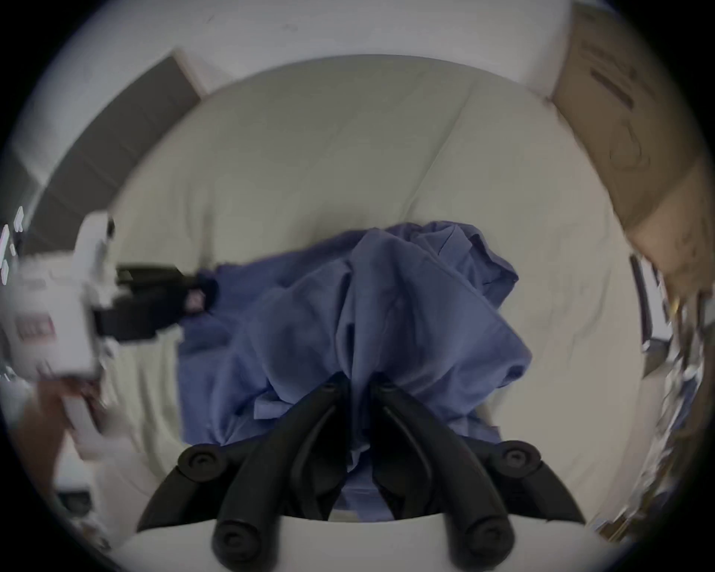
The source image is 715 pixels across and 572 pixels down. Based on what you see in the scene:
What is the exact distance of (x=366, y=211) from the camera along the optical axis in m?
0.178

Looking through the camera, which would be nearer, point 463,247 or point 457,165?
point 463,247

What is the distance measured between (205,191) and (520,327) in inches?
14.75

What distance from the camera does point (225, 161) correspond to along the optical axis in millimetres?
226

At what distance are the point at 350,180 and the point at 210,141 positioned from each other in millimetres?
305

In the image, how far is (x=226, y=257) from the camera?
17.4cm

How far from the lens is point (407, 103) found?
0.242 meters

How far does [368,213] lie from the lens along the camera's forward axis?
0.177 meters

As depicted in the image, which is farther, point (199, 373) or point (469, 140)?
point (469, 140)

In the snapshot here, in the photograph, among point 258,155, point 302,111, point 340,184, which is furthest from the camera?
point 302,111

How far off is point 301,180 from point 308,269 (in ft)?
0.351

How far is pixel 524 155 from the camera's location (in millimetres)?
203

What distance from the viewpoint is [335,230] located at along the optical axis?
17.4 cm

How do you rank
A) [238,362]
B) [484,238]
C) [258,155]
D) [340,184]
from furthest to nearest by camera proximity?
[258,155]
[340,184]
[484,238]
[238,362]

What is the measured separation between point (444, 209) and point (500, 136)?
0.210m

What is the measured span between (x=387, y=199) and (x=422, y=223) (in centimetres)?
4.0

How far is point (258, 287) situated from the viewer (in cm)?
16.0

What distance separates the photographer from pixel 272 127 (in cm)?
24.2

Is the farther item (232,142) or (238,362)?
(232,142)

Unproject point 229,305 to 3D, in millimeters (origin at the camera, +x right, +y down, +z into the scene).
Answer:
(-111, 17, 161)

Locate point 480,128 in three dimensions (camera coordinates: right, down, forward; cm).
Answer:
(18.3, -23.3, 22.0)

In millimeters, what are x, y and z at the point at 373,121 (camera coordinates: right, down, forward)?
(21, -218, 225)

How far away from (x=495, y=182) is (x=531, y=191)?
0.187 feet
